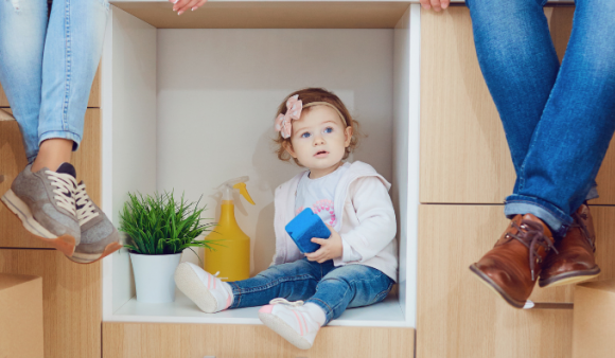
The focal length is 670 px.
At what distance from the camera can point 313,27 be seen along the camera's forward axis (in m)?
1.50

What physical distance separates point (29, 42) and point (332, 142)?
2.06 ft

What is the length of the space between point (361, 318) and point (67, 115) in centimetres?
60

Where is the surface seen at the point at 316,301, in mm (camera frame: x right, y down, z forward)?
(14, 210, 1149)

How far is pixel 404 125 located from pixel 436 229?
0.67ft

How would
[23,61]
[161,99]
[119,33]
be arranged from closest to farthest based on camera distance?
1. [23,61]
2. [119,33]
3. [161,99]

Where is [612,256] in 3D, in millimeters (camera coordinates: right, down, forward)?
(500, 129, 1149)

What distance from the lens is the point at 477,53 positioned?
106 cm

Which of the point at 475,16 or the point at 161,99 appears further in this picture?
the point at 161,99

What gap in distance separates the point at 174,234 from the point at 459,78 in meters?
0.58

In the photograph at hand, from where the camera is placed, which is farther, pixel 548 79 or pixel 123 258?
pixel 123 258

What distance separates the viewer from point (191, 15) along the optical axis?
131cm

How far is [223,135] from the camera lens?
1576mm

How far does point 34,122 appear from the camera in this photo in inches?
40.8

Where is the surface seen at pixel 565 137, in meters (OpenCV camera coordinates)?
(0.34, -0.06, 0.92)

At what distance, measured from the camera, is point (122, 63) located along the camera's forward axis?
1.22m

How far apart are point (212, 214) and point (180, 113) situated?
0.82 feet

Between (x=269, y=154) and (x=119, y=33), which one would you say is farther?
(x=269, y=154)

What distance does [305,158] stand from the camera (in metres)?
1.40

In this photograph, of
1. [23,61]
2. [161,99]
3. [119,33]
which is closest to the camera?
[23,61]

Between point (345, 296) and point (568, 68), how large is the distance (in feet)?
1.70

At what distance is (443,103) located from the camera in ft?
3.77

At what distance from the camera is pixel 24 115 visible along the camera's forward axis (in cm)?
103
